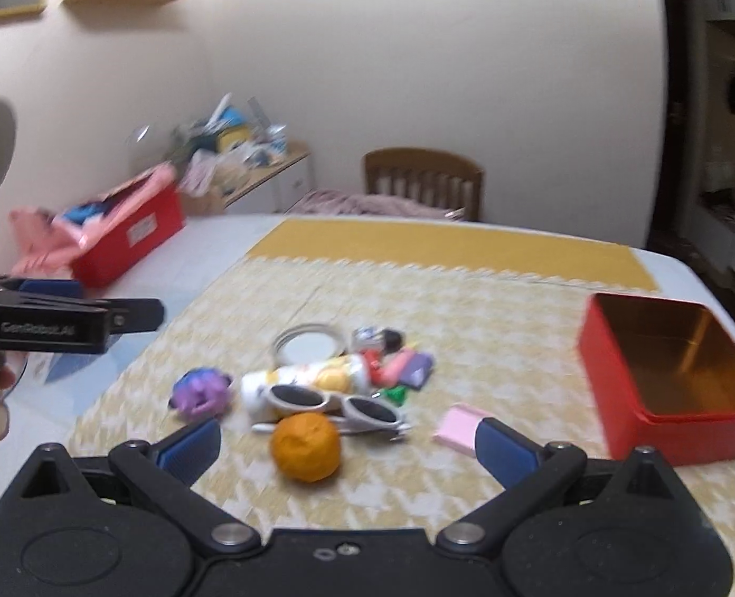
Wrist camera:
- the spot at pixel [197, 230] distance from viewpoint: 78 cm
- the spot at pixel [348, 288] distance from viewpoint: 52 cm
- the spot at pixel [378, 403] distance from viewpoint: 31 cm
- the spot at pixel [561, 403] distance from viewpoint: 33 cm
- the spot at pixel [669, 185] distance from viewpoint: 230 cm
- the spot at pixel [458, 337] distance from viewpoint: 42 cm
